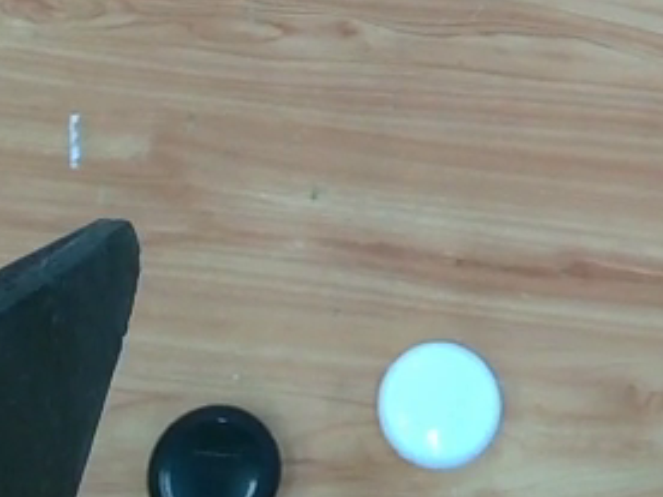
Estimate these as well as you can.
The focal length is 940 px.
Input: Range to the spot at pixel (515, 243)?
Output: 42.1 centimeters
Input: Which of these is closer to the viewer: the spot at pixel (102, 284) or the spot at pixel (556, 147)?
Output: the spot at pixel (102, 284)
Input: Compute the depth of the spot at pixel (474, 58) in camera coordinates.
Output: 45.1 centimeters
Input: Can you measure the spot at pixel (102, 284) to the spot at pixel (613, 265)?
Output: 32.0 centimeters
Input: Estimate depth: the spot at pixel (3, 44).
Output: 43.8 centimeters
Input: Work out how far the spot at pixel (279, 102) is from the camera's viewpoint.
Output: 43.7 centimeters
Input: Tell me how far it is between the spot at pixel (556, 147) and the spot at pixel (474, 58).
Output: 6.0 centimeters
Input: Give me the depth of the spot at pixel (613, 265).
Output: 42.1 centimeters
